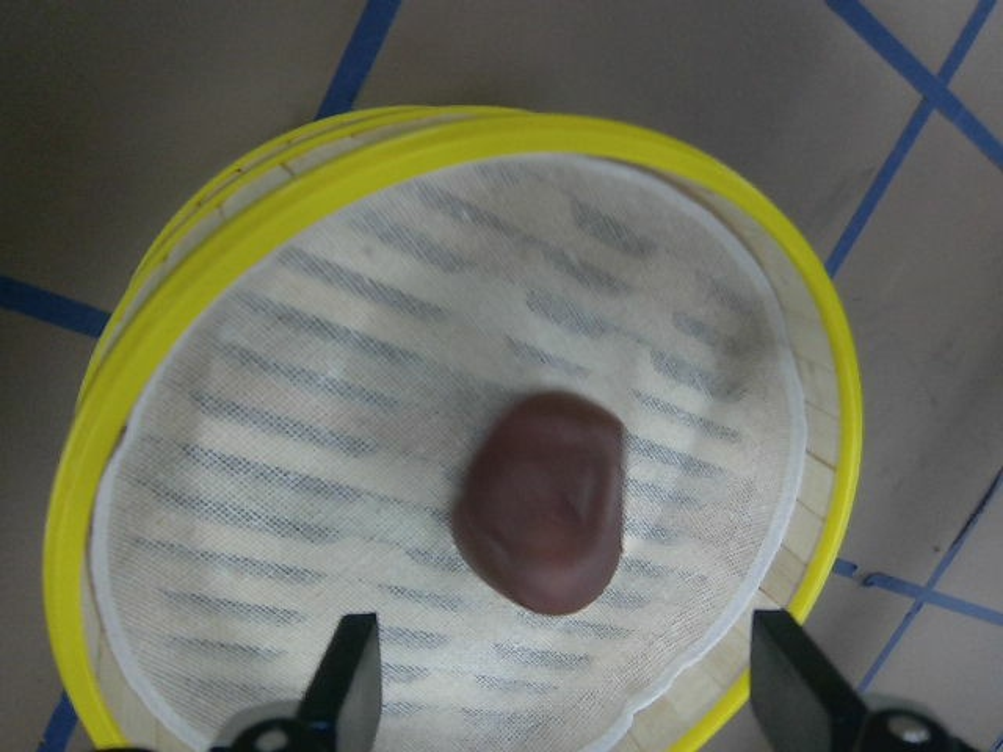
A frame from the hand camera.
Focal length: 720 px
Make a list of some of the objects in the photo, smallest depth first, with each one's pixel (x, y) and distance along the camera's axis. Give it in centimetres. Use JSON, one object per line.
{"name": "white mesh cloth", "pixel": [293, 464], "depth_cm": 19.2}
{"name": "brown round object", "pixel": [538, 514], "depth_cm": 21.6}

